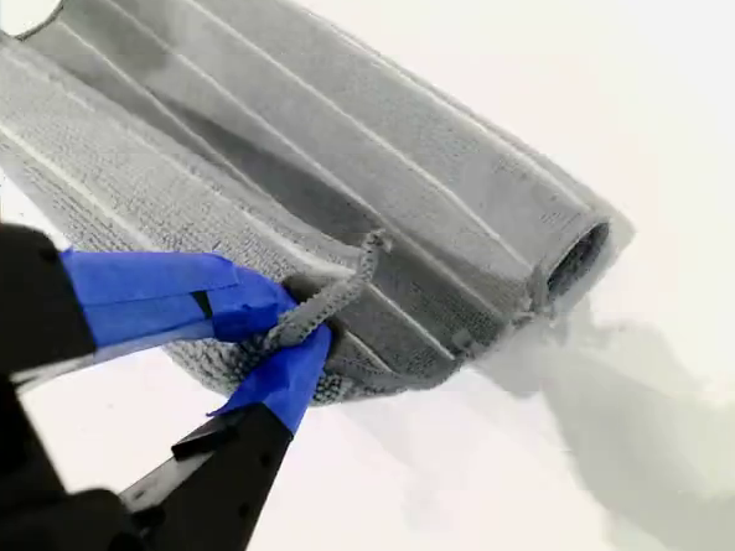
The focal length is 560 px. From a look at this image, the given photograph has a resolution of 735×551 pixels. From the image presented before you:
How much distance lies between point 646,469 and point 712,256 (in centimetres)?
7.3

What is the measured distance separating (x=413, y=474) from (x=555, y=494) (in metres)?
0.06

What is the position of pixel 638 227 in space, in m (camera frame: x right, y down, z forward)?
(0.090, -0.016, 0.186)

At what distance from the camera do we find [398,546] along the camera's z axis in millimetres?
255

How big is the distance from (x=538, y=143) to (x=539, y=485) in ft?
0.42

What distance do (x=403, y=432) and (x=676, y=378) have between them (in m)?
0.11

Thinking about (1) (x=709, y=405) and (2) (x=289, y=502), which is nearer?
(1) (x=709, y=405)

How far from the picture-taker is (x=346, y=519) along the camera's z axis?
0.27 meters

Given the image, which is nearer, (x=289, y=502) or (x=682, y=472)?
(x=682, y=472)

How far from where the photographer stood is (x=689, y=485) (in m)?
0.18

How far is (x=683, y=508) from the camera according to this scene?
18.4cm

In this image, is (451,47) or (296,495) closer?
(451,47)

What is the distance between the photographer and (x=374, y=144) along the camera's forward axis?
0.705 ft

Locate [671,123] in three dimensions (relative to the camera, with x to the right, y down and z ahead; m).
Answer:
(0.095, -0.048, 0.177)

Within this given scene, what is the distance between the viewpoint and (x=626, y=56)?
0.591ft

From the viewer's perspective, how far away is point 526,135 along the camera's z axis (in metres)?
0.21

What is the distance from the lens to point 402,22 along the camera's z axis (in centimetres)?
22.9

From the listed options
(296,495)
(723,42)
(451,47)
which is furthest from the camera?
(296,495)

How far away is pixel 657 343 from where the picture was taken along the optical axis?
182 mm

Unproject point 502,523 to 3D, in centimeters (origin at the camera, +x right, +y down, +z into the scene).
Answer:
(5.3, 9.7, 22.0)

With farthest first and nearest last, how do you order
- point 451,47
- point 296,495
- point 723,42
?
point 296,495 → point 451,47 → point 723,42

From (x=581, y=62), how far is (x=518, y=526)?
171 mm

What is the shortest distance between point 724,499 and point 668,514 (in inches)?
0.72
